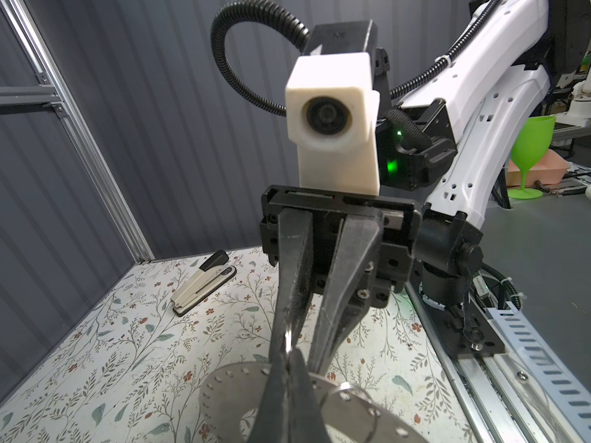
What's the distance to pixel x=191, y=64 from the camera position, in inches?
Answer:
22.1
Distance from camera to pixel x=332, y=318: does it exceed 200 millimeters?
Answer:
No
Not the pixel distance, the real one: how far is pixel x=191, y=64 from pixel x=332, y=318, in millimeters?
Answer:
639
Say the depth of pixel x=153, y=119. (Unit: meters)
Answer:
0.619
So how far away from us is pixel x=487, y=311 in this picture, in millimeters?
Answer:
393
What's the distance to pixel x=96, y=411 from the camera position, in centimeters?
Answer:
36.6
